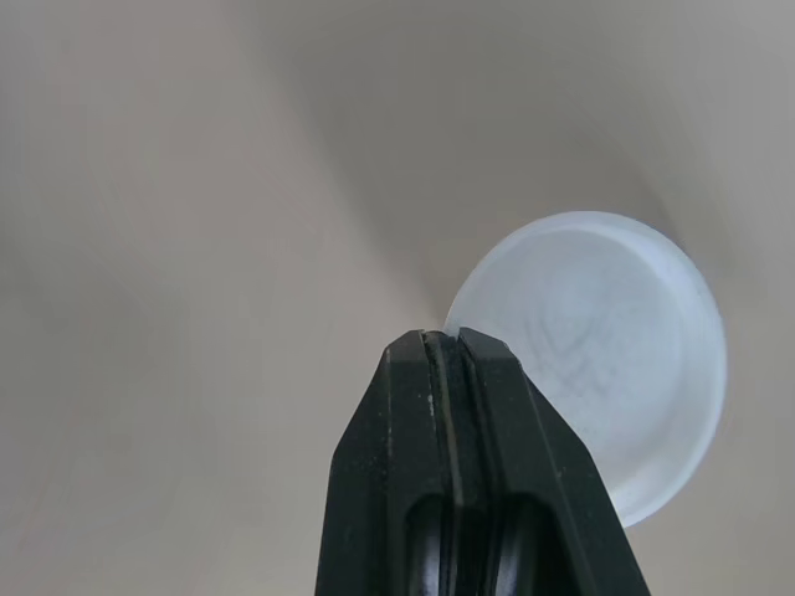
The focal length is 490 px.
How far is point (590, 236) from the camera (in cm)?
11.1
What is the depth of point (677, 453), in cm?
11.8
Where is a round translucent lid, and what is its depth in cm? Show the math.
Location: (595, 353)
Opposite edges: (510, 234), (708, 447)
Apparent size = √((708 - 510)² + (447 - 234)²) = 291 px
Physical size ≈ 7.2 cm
Depth = focal length × physical size / apparent size = 490 × 7.2 / 291 = 12.1 cm
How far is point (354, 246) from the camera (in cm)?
12.0
